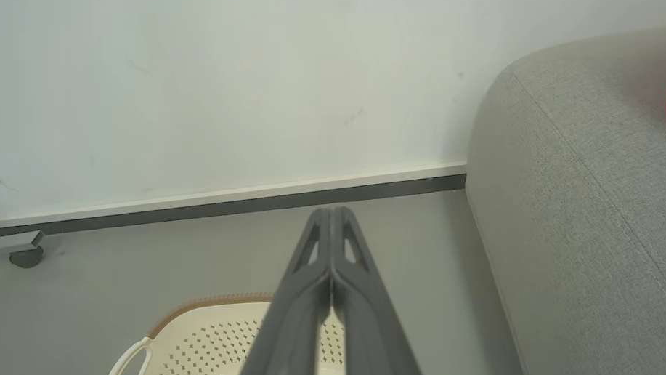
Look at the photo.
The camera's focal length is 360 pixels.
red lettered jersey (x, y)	Not in frame.
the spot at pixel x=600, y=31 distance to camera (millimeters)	559
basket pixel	x=199, y=349
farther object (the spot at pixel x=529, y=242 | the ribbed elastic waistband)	Not in the image.
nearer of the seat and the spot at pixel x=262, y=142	seat
